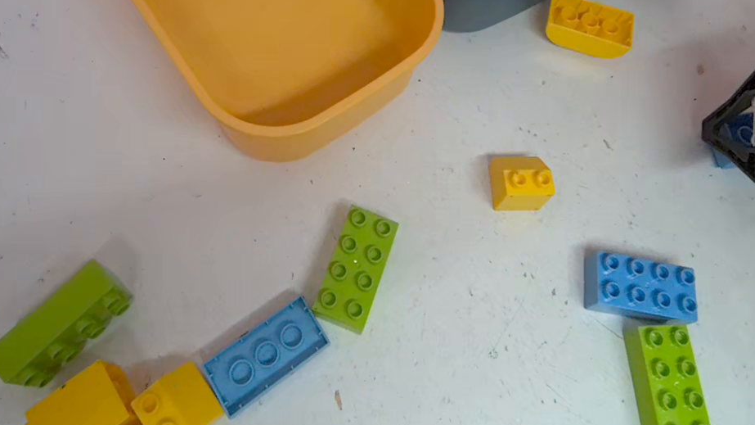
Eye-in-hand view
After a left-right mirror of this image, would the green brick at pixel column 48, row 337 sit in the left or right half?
right
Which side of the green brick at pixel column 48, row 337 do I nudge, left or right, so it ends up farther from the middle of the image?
right
